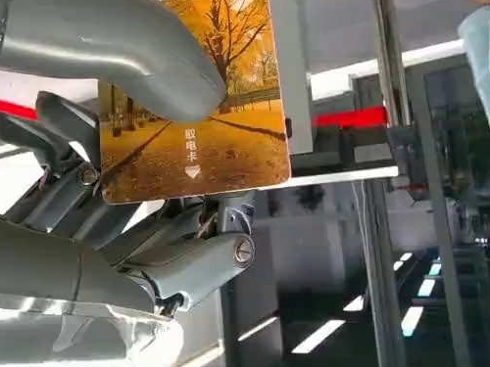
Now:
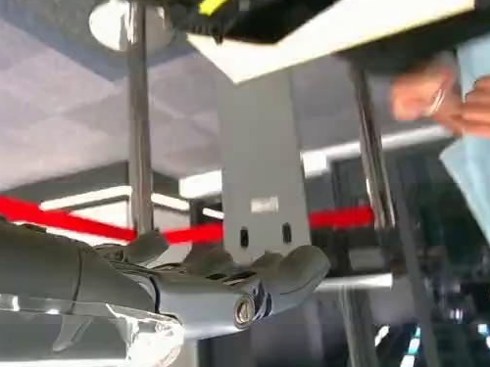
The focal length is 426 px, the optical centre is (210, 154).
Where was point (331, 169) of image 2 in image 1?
[353, 87]
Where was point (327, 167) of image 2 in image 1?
[350, 86]
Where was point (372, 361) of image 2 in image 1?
[390, 282]
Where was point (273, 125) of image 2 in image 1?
[276, 17]
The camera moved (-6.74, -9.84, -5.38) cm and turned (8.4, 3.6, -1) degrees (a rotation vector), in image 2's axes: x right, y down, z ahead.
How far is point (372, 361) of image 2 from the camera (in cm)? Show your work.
Match in image 1: (390, 282)
Lens distortion: small
Without the rotation = (390, 282) rotated by (-8.4, -3.6, 1) degrees = (366, 353)
Parallax in y = 353 - 361 = -8 px, too small to triangulate
Estimated depth ≈ 314.5 cm
